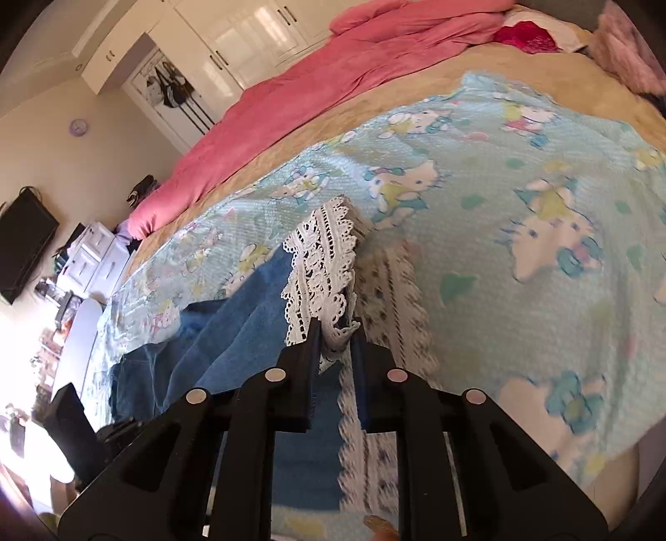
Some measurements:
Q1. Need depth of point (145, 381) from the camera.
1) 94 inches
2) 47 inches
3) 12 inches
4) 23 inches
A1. 3

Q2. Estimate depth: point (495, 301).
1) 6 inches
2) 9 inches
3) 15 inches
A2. 1

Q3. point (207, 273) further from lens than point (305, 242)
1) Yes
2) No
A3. 1

